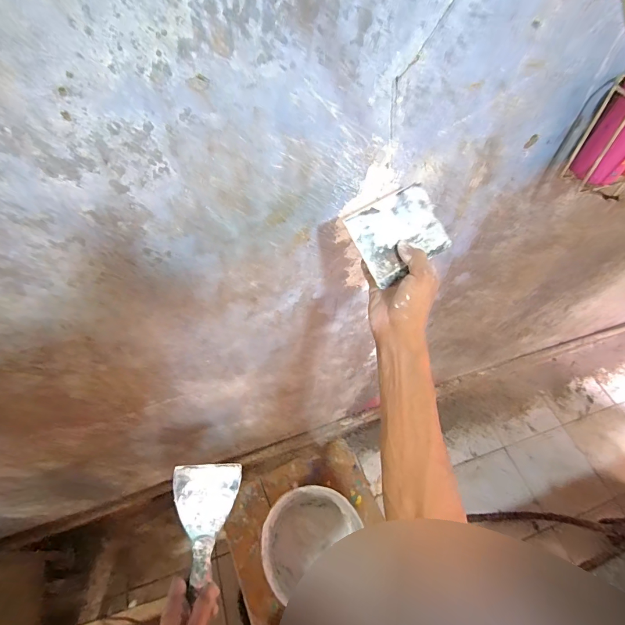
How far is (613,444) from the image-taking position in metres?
1.55

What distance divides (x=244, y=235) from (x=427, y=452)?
0.33 meters

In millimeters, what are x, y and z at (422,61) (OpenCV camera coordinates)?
(108, -248, 346)

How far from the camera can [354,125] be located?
14.82 inches

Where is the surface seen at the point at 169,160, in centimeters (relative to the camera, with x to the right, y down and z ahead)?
(-13.9, -14.8, 34.3)

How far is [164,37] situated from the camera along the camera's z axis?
267mm

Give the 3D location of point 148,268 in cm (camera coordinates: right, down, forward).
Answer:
(-20.5, -5.5, 44.0)

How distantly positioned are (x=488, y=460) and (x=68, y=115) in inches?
64.86

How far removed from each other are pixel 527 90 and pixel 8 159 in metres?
0.55

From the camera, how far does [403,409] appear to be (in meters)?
0.37

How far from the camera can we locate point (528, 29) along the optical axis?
35.8 cm

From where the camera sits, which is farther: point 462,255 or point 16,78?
point 462,255

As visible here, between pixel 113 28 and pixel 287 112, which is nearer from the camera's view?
pixel 113 28

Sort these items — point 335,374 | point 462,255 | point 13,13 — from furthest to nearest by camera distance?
point 335,374, point 462,255, point 13,13

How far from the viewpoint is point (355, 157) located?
41.0cm

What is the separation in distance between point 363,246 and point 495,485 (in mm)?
1408

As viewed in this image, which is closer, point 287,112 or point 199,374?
point 287,112

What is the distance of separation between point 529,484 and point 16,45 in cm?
176.0

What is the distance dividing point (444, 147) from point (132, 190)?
1.217 ft

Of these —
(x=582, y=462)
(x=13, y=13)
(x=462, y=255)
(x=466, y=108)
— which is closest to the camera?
(x=13, y=13)

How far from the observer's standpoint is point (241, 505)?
0.72 meters

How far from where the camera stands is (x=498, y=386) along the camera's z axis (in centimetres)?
155.2

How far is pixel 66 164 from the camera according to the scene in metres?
0.31
